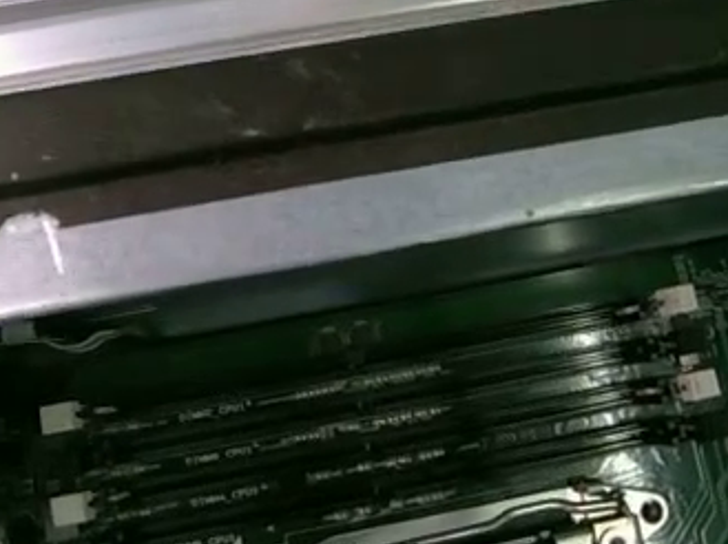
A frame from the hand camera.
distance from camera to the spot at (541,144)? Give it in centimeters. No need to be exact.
8
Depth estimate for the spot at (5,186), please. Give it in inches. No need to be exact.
3
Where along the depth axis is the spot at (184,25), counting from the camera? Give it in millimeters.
255
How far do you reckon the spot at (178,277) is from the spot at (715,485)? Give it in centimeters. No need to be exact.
20
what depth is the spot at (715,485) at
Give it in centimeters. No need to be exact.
23
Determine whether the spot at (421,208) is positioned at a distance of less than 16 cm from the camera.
yep
